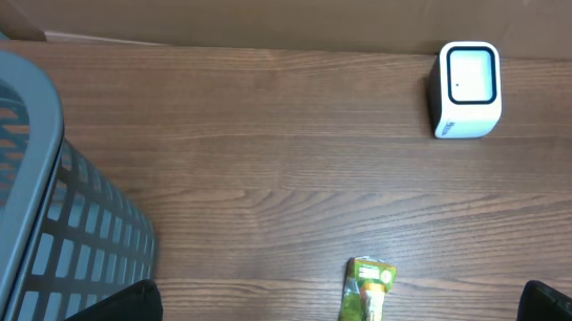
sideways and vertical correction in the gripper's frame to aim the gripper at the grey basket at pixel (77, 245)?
left by 198 mm and down by 88 mm

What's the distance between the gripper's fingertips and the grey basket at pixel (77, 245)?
roughly 257 mm

